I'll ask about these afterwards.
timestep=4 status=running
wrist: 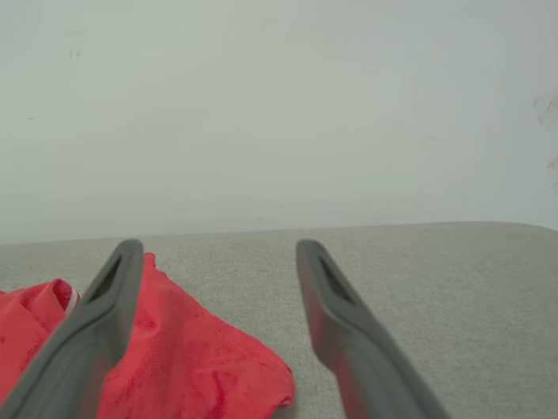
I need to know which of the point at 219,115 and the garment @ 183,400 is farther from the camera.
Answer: The point at 219,115 is further.
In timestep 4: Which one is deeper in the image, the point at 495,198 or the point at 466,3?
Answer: Looks like the point at 495,198.
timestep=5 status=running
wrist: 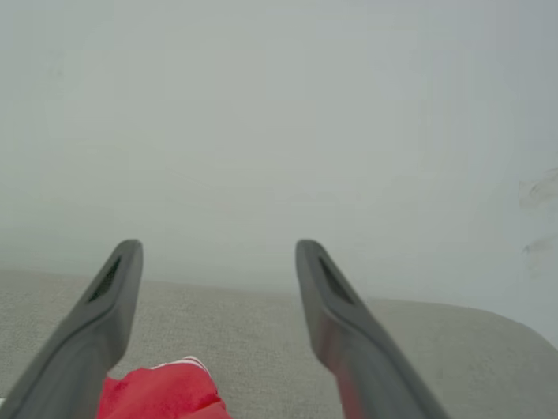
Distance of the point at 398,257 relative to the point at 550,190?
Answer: 23.4 centimeters
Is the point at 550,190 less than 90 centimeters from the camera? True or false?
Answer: true
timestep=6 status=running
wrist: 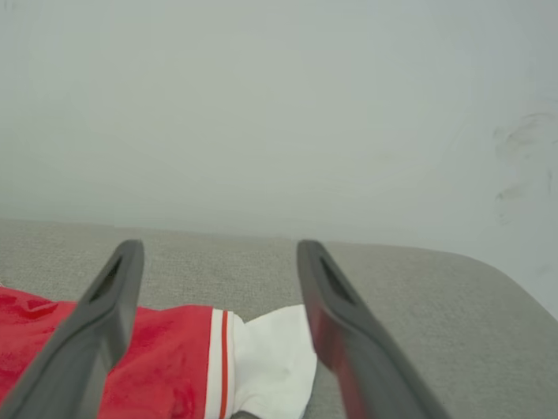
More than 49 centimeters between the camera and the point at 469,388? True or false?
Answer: false
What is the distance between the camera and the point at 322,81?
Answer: About 56.5 centimeters.
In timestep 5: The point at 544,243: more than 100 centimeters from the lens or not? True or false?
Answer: false
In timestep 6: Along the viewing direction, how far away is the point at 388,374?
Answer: About 7.2 centimeters from the camera.
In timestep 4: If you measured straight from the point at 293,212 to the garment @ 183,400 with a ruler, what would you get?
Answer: It comes to 50.0 centimeters.
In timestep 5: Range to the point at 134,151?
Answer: I'd estimate 58.0 centimeters.
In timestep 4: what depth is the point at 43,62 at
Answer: About 57.9 centimeters from the camera.
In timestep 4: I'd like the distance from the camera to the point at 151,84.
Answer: Looks like 60.2 centimeters.
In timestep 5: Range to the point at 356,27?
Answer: 54.8 centimeters.
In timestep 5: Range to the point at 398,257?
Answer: Roughly 65.4 centimeters from the viewpoint.
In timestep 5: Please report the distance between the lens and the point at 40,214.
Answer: Close to 60.3 centimeters.
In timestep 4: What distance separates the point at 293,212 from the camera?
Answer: It's about 69.1 centimeters away.
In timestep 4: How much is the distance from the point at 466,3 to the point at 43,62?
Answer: Looks like 64.3 centimeters.
